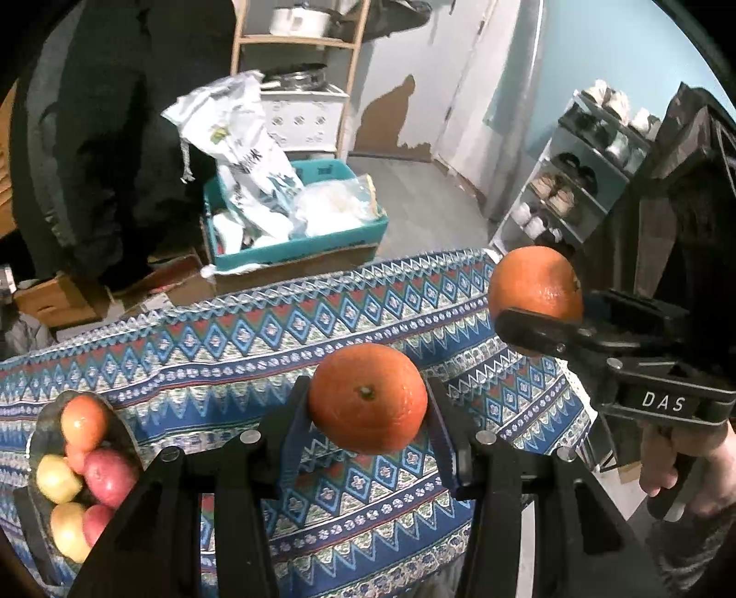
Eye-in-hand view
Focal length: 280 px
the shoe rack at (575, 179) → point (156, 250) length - 145 centimetres.
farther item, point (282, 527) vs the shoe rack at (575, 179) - The shoe rack at (575, 179).
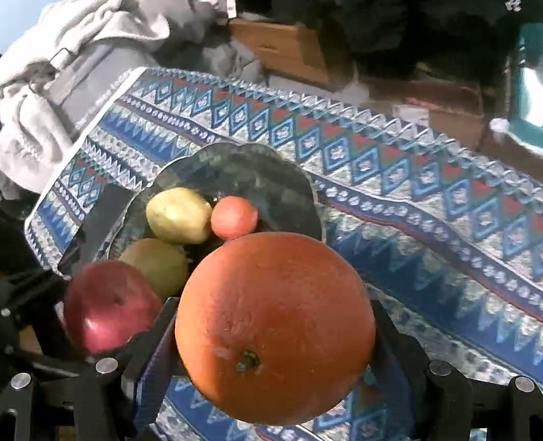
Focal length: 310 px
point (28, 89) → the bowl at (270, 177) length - 50 centimetres.
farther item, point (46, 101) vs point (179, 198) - Point (46, 101).
